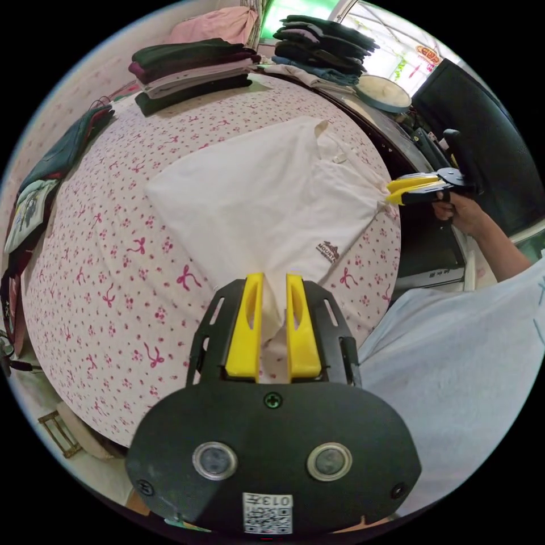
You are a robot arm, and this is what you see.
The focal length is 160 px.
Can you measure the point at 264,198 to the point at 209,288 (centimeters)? Going straight from the point at 264,198 to the point at 209,288 covers 13.2 centimeters.
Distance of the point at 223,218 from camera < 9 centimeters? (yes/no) No.
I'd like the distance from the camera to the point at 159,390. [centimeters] The camera sees the point at 159,390 at a depth of 12.9 centimeters.
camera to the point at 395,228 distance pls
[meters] The depth of the point at 395,228 is 0.246 meters.
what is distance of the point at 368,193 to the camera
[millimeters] The point at 368,193 appears at a camera distance of 238 millimeters.
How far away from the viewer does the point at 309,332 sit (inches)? The depth of the point at 309,332 is 3.0 inches.
